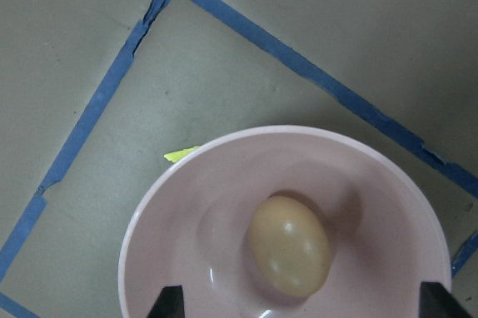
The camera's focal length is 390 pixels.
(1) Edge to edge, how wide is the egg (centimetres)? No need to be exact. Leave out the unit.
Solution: 4
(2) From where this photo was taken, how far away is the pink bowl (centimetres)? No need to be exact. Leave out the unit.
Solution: 22
